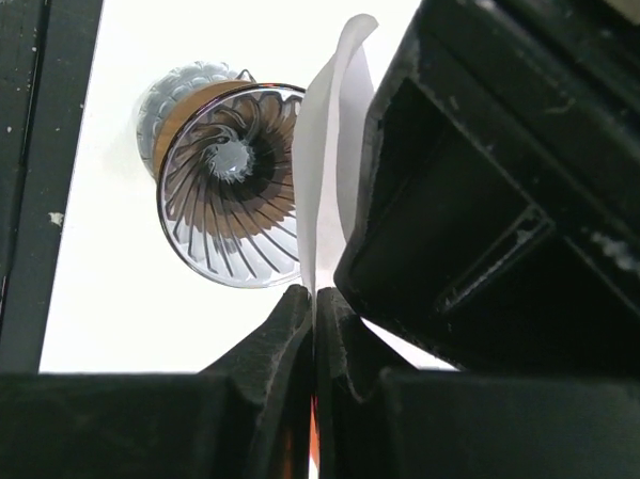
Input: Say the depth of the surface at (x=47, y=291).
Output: Estimated at 372 mm.
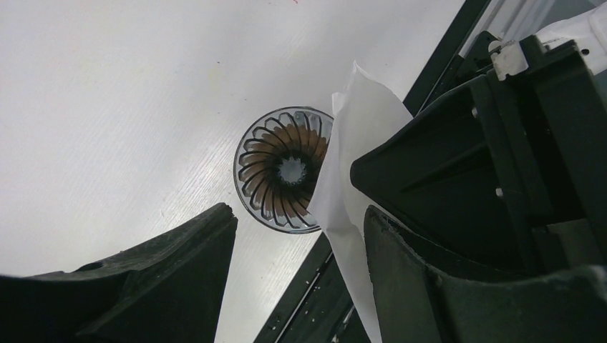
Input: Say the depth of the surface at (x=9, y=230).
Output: Estimated at 380 mm.
